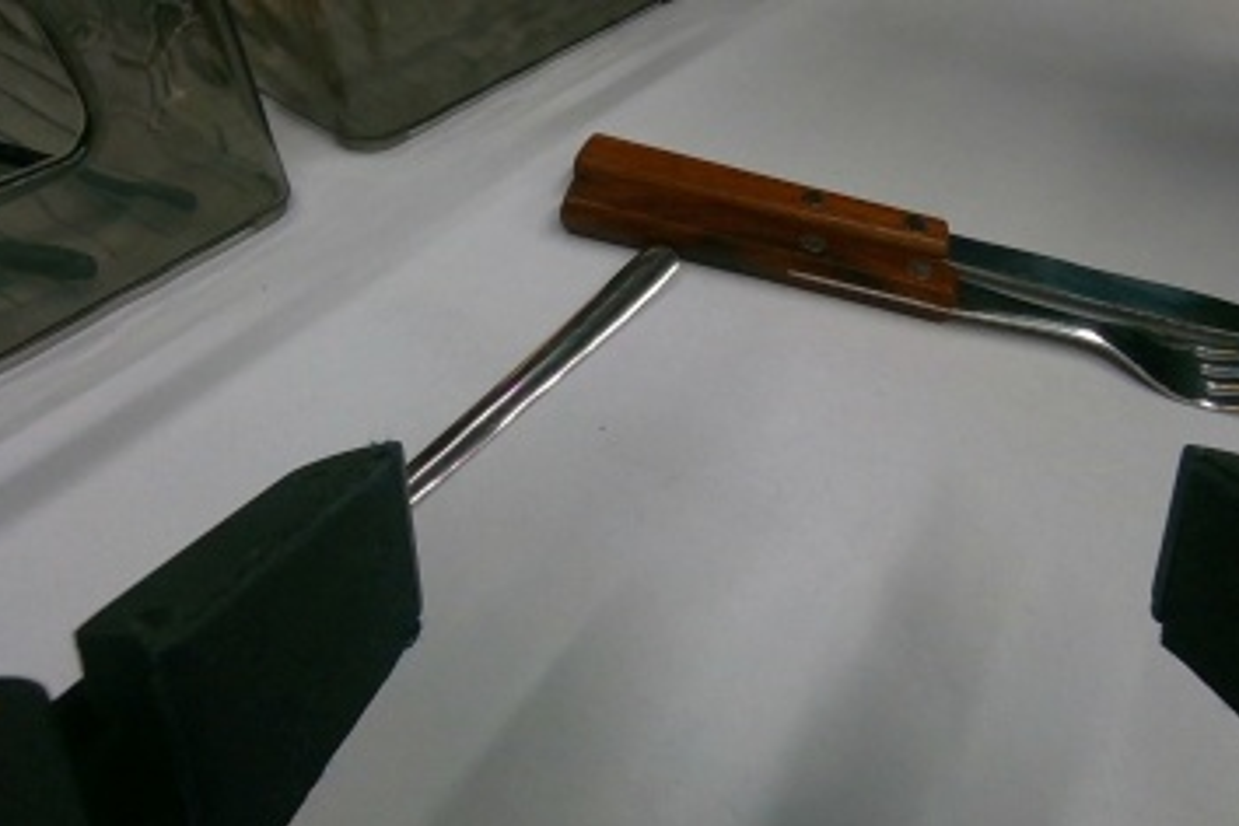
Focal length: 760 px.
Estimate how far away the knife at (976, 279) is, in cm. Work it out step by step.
Real span ≈ 16.9 cm
Endpoints: (575, 180), (1238, 345)
Span in pixels = √((1238 − 575)² + (345 − 180)²) = 683 px
Distance from the camera = focal length × real span ÷ span in pixels = 760 × 16.9 ÷ 683 = 18.8 cm
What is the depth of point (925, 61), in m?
0.276
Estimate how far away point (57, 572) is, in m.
0.118
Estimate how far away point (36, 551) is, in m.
0.120
